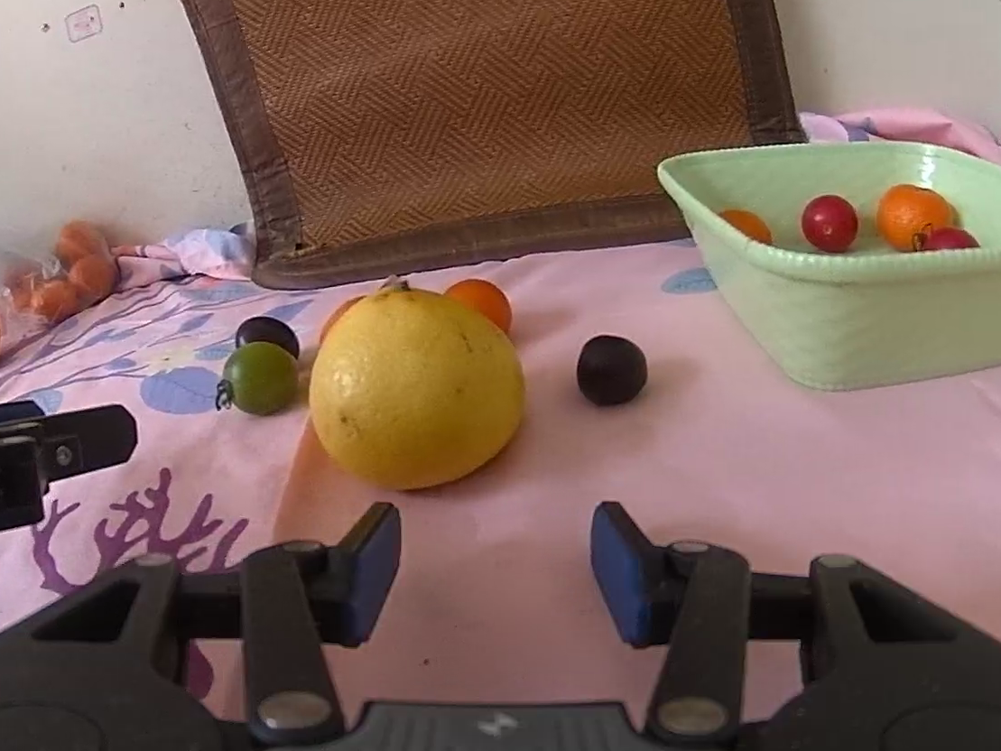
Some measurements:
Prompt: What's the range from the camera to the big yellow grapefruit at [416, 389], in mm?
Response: 176 mm

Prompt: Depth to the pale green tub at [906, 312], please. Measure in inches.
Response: 7.1 in

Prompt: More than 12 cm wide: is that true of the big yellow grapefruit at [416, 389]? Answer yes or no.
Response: no

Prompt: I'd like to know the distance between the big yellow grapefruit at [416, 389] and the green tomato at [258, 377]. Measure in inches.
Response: 3.9 in

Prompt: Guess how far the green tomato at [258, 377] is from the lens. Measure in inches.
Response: 9.7 in

